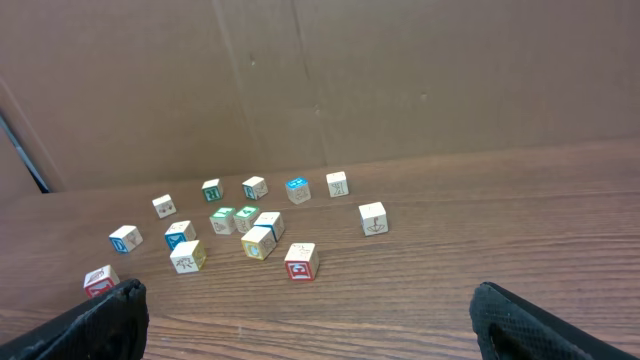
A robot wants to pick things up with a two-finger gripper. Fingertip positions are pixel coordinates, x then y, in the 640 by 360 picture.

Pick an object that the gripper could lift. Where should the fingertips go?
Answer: [[165, 275], [217, 251]]

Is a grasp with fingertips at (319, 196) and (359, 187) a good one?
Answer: Yes

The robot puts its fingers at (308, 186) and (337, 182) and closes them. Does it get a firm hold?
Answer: No

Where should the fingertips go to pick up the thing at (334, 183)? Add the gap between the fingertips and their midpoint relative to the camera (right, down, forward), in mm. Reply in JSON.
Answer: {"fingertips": [[323, 192], [353, 186]], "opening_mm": 50, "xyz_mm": [36, 18, 538]}

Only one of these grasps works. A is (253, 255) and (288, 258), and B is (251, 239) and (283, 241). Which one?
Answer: B

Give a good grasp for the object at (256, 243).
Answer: [[235, 248], [293, 235]]

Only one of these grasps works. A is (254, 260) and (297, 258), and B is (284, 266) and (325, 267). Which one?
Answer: B

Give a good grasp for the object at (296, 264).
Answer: [[275, 263], [335, 274]]

